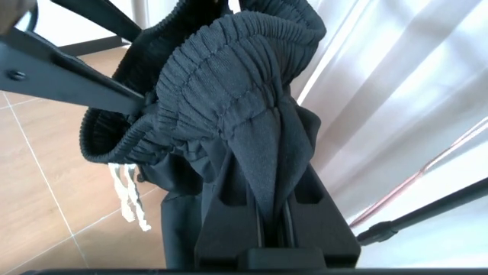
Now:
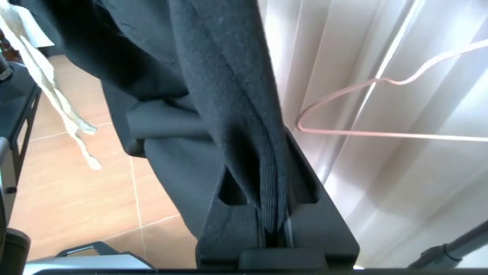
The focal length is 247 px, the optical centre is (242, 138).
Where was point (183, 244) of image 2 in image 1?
[130, 241]
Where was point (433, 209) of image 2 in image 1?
[355, 175]
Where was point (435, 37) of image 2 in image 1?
[369, 43]
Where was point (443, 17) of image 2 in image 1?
[376, 28]
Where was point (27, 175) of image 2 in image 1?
out of view
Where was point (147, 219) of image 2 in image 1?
[79, 224]
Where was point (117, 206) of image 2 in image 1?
[34, 219]
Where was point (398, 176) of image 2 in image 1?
[329, 152]
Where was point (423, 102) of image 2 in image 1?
[354, 95]
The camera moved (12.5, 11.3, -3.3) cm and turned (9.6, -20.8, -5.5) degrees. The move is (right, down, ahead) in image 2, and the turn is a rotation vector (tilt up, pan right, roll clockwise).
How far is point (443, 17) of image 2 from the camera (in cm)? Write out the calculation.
Match in image 1: (376, 28)
Lens distortion: small
With the camera's turn undone = (376, 28) rotated by (-9.6, 20.8, 5.5) degrees = (525, 68)
Disparity in x = 525 - 443 = 82 px
Pixels from centre = 525 - 242 = 283 px
Depth = (focal length · move right - pixels from centre · move ahead) / disparity = (247 · 12.5 - 283 · (-3.3)) / 82 = (3087.5 - (-933.9)) / 82 = 4021.4 / 82 = 49.0 cm
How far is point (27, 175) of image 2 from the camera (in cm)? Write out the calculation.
Match in image 1: out of view, so can't triangulate
Depth by eye ≈ 131.0 cm
